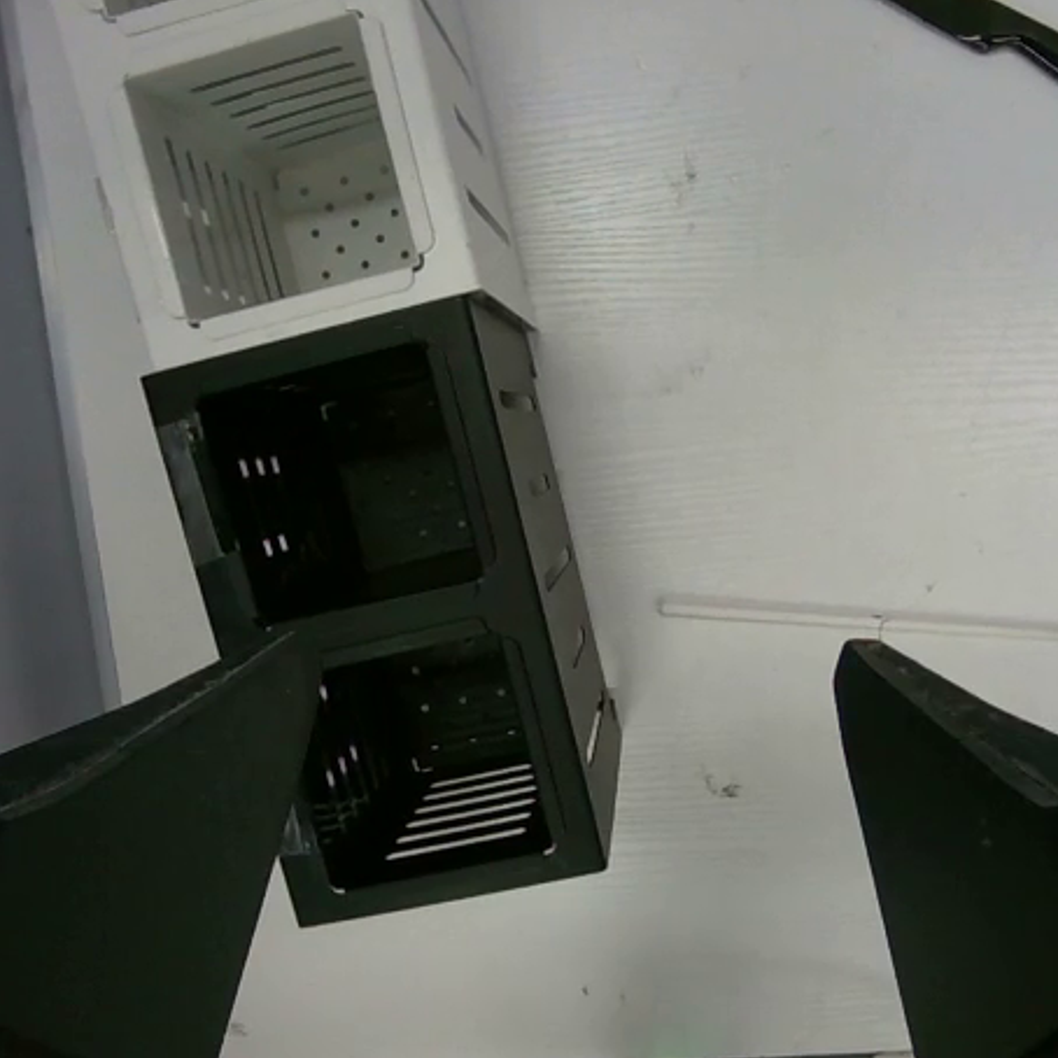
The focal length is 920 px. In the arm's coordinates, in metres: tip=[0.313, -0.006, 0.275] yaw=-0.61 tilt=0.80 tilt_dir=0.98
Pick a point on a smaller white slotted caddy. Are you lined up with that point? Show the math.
Smaller white slotted caddy: pixel (301, 178)
Where the gripper would land, going straight down: (608, 539)
Offset right in the image ~ -0.126 m
Offset up in the image ~ 0.149 m
Image right, in the arm's axes = (cos(yaw), sin(yaw)) = (cos(-0.61), sin(-0.61)) = (0.820, -0.573)
Image up, in the arm's axes = (-sin(yaw), cos(yaw)) = (0.573, 0.820)
Move = offset right * image right + offset up * image up = -0.126 * (0.820, -0.573) + 0.149 * (0.573, 0.820) = (-0.018, 0.194) m
New position = tip + move = (0.313, -0.006) + (-0.018, 0.194) = (0.295, 0.188) m
Length of the move = sqrt((-0.018)**2 + 0.194**2) = 0.195 m
Lined up (within 0.02 m)? 0.195 >= 0.02, so no
